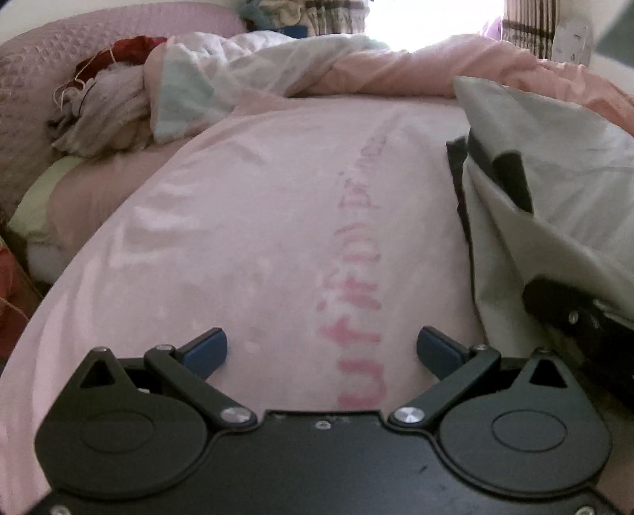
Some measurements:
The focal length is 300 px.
the spot at pixel (379, 209) depth value	8.8 in
closer one (the spot at pixel (258, 65), the spot at pixel (243, 20))	the spot at pixel (258, 65)
measured depth of the spot at pixel (434, 274)	6.8 in
